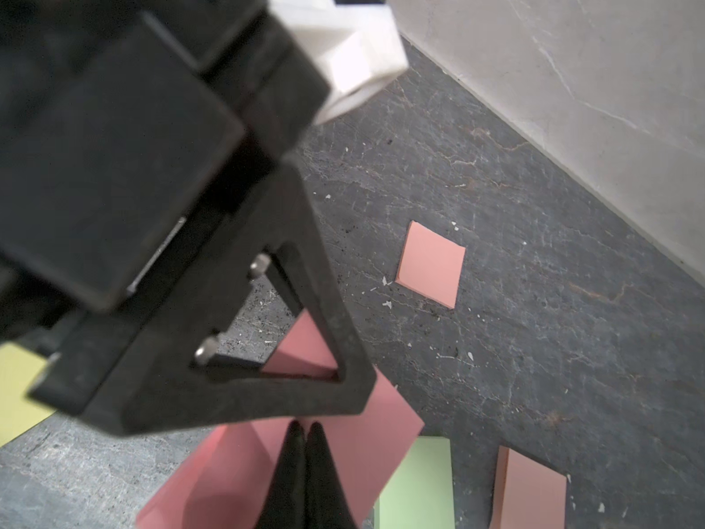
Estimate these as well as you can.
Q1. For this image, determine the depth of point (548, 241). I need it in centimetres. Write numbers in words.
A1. forty-seven centimetres

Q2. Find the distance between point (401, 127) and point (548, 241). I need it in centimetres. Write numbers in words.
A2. twenty-six centimetres

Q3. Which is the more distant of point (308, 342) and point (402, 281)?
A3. point (402, 281)

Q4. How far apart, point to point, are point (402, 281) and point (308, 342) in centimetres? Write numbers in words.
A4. twenty-six centimetres

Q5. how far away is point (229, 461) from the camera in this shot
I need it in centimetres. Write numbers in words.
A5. eight centimetres

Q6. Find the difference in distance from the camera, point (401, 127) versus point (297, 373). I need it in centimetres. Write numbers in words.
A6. thirty-three centimetres

